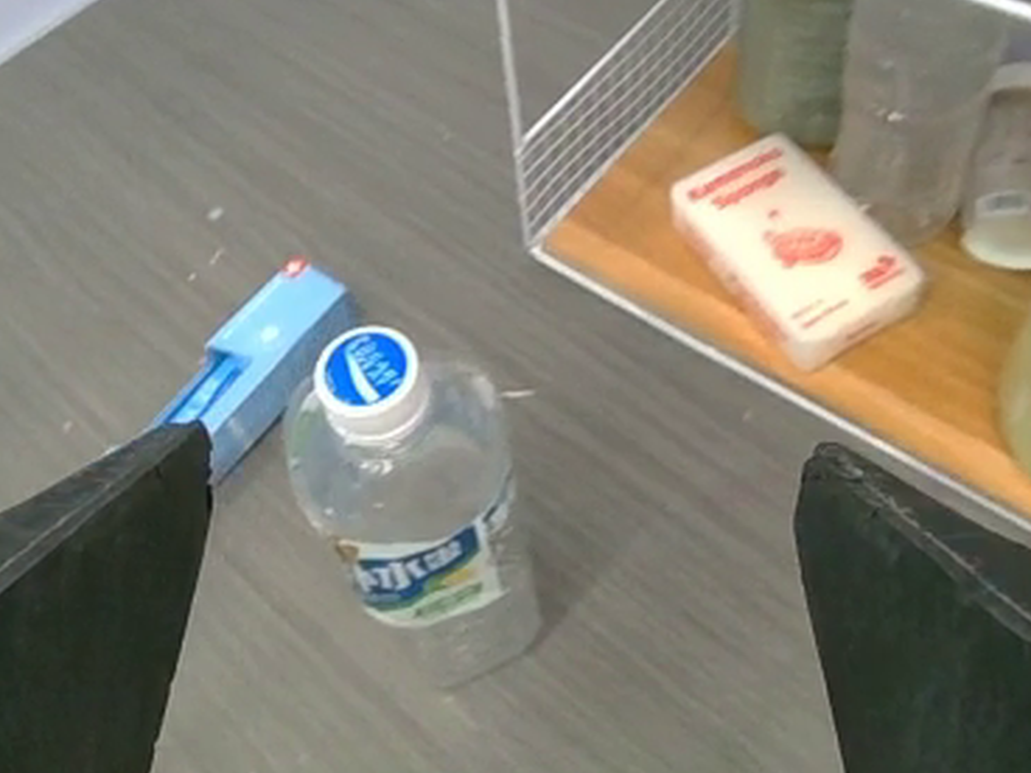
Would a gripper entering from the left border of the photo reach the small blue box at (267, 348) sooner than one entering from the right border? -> yes
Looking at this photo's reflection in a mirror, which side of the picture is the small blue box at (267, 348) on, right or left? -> right
